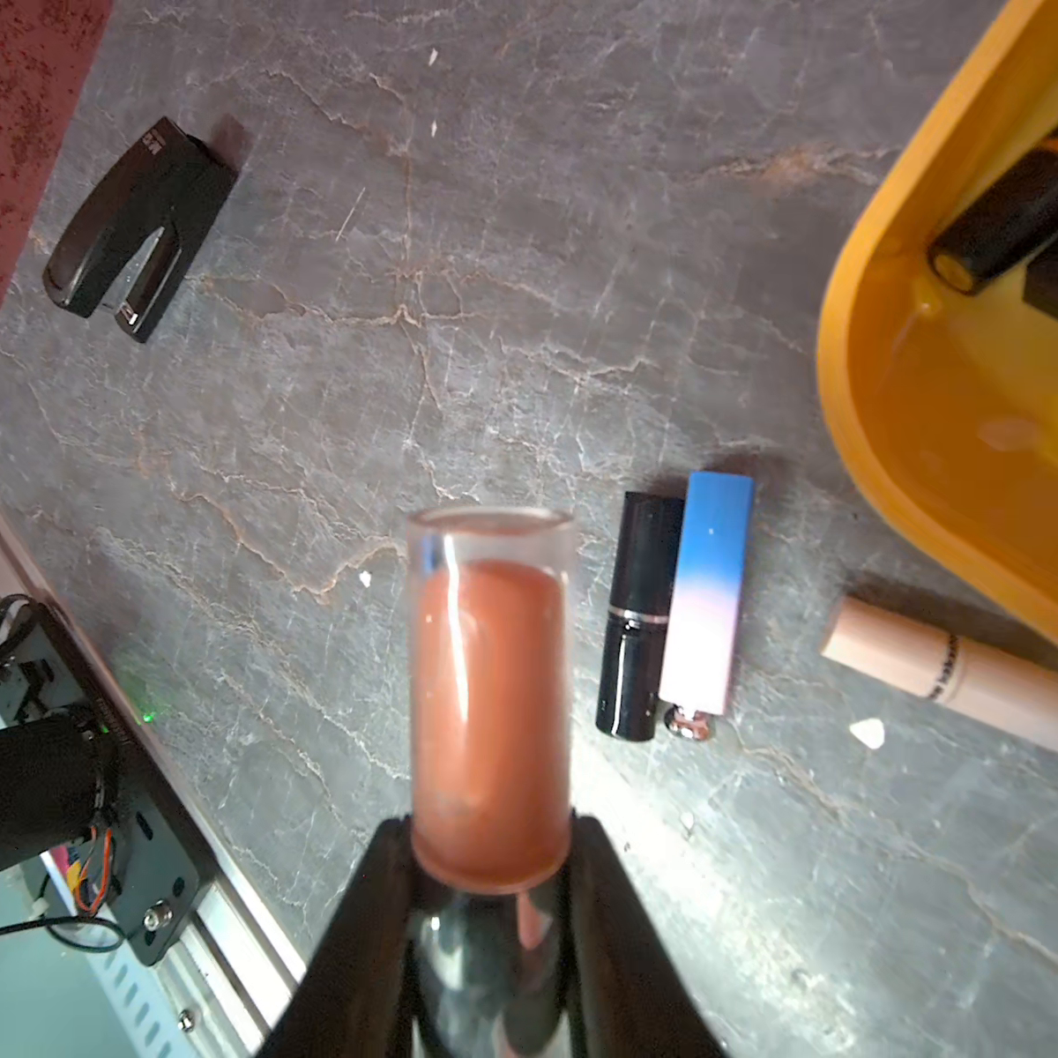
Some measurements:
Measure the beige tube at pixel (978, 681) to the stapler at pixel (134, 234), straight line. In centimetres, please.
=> About 37.1 centimetres apart.
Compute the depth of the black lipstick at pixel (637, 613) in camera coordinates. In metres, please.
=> Approximately 0.193 metres.
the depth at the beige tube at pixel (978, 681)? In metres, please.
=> 0.156 metres, roughly.
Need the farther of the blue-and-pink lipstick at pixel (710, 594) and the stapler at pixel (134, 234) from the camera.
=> The stapler, I'd say.
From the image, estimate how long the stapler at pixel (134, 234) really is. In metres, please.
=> Roughly 0.099 metres at its longest.
